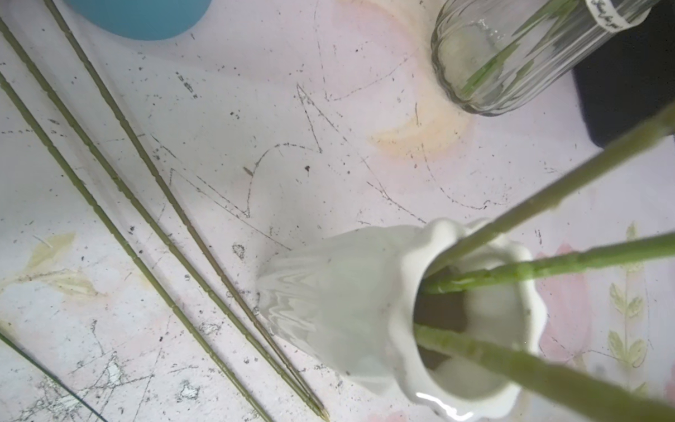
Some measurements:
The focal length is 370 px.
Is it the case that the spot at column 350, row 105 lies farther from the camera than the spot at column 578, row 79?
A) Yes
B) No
B)
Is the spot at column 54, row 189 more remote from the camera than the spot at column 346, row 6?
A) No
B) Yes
A)
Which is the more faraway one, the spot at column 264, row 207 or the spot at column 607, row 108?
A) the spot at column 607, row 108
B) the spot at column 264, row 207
A)
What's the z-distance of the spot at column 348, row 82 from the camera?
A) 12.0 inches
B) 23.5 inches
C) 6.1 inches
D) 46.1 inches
A)
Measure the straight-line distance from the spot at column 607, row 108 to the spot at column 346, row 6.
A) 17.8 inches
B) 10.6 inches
B)
